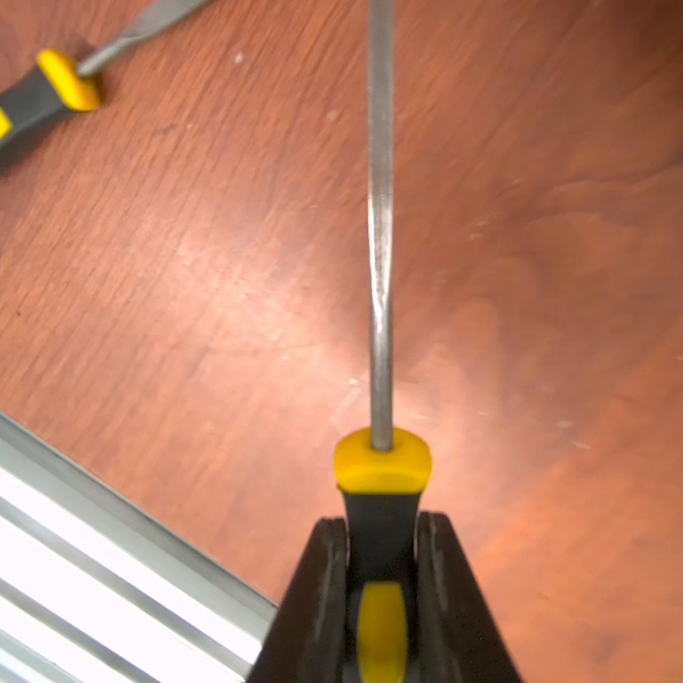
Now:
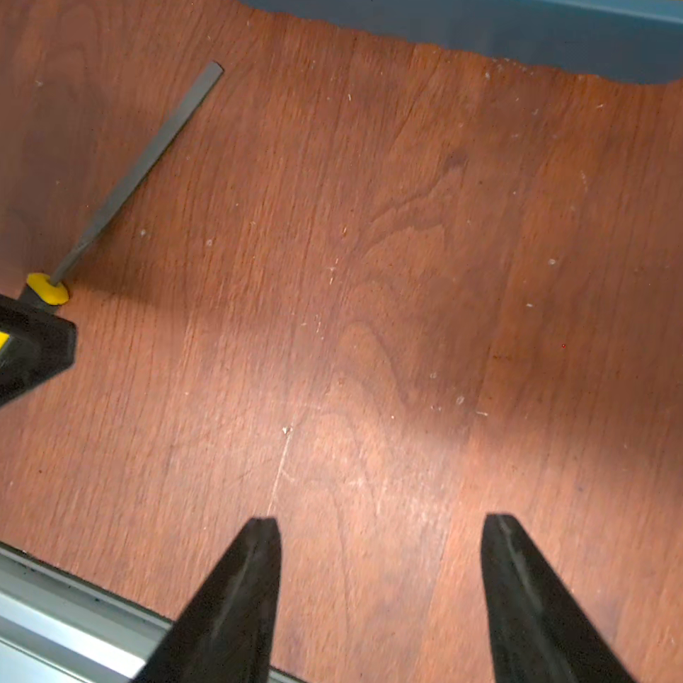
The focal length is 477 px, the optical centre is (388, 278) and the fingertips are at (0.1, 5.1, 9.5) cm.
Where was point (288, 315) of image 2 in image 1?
[405, 255]
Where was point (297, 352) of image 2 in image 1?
[400, 303]
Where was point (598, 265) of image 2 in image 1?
out of view
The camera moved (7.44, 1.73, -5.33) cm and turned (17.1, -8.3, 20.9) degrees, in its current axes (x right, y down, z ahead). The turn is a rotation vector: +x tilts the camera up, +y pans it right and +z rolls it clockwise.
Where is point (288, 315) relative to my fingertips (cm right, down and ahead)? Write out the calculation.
Same point in image 1: (405, 255)
Lens distortion: small
Without the rotation = (405, 255) rotated by (-17.1, 8.3, -20.9) degrees = (492, 380)
Disparity in x = 492 − 288 = 204 px
Pixels from centre = 492 − 388 = 104 px
Depth = (focal length × move right − pixels from centre × move ahead) ÷ disparity = (477 × 7.44 − 104 × (-5.33)) ÷ 204 = (3548.88 − (-554.32)) ÷ 204 = 4103.2 ÷ 204 = 20.1 cm
Right of the camera ≈ -4.2 cm
Down from the camera ≈ 1.4 cm
From the fingertips = (right, down, depth) − fingertips = (-4.2, 1.4, 20.1) − (0.1, 5.1, 9.5) = (-4.3, -3.7, 10.6) cm
Between the fingers? no
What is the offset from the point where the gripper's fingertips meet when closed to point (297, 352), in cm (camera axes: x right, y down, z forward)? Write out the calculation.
Same point in image 1: (400, 303)
Lens distortion: small
Without the rotation = (400, 303) rotated by (-17.1, 8.3, -20.9) degrees = (508, 431)
Disparity in x = 508 − 297 = 211 px
Pixels from centre = 508 − 388 = 120 px
Depth = (focal length × move right − pixels from centre × move ahead) ÷ disparity = (477 × 7.44 − 120 × (-5.33)) ÷ 211 = (3548.88 − (-639.6)) ÷ 211 = 4188.48 ÷ 211 = 19.9 cm
Right of the camera ≈ -3.8 cm
Down from the camera ≈ 2.9 cm
From the fingertips = (right, down, depth) − fingertips = (-3.8, 2.9, 19.9) − (0.1, 5.1, 9.5) = (-3.9, -2.2, 10.4) cm
Between the fingers? no
